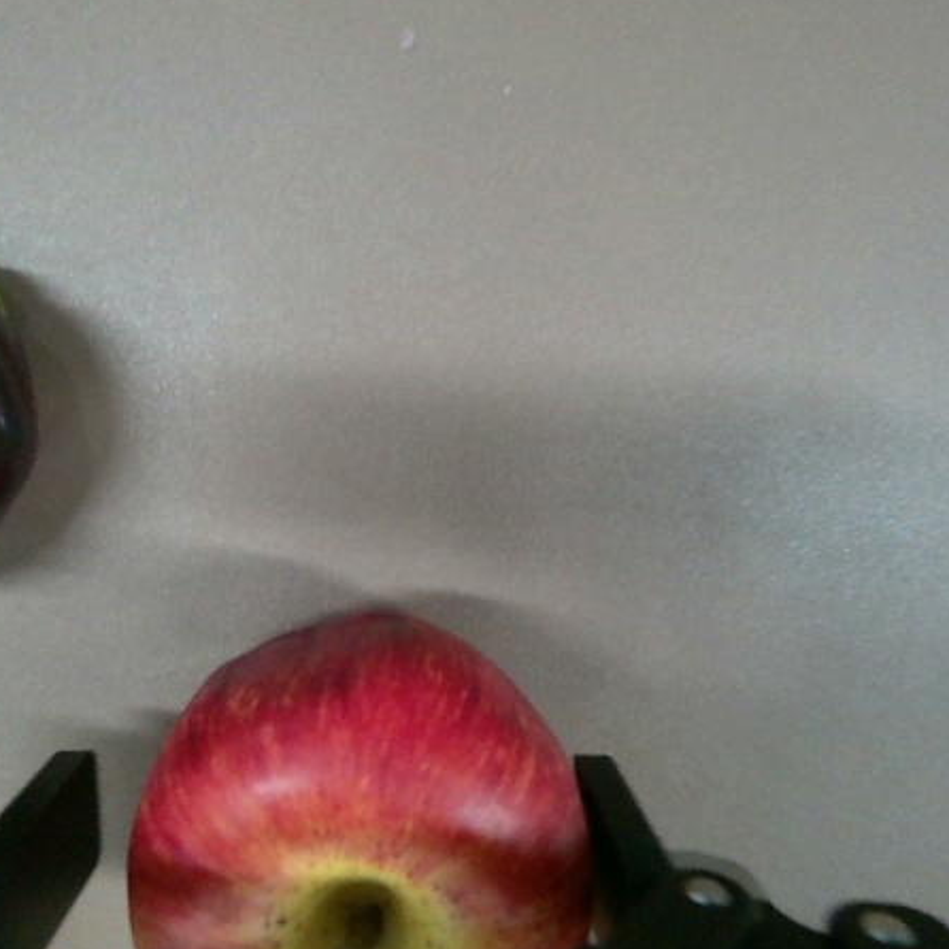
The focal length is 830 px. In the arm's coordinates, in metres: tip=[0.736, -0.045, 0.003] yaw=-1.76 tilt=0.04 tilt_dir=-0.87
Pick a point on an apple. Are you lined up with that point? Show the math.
Apple: pixel (362, 822)
Spot straight below the gripper: (333, 801)
Offset right in the image ≈ 0.006 m
Offset up in the image ≈ 0.021 m, after correcting for the viewing angle (in raw pixels, the point is below the landing spot)
Image right, in the arm's axes = (cos(yaw), sin(yaw)) = (cos(-1.76), sin(-1.76)) = (-0.188, -0.982)
Image up, in the arm's axes = (-sin(yaw), cos(yaw)) = (0.982, -0.188)
Move = offset right × image right + offset up × image up = 0.006 × (-0.188, -0.982) + 0.021 × (0.982, -0.188) = (0.019, -0.010) m
Target = tip + move = (0.736, -0.045) + (0.019, -0.010) = (0.755, -0.055) m
Distance to move = √(0.019² + (-0.010)²) = 0.021 m
Lined up (within 0.02 m)? 0.021 ≥ 0.02, so no
